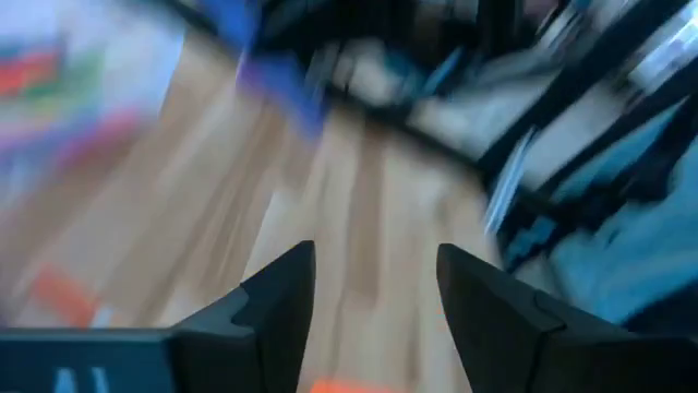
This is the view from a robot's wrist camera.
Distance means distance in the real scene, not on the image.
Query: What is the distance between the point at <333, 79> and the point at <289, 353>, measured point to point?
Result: 0.500 metres
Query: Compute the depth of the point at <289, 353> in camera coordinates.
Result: 0.076 metres
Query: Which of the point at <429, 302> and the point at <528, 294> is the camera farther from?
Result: The point at <429, 302>
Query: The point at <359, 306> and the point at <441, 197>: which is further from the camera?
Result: The point at <441, 197>
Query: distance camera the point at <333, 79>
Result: 0.528 metres
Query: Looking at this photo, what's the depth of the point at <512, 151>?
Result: 0.566 metres
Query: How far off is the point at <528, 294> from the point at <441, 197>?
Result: 0.446 metres
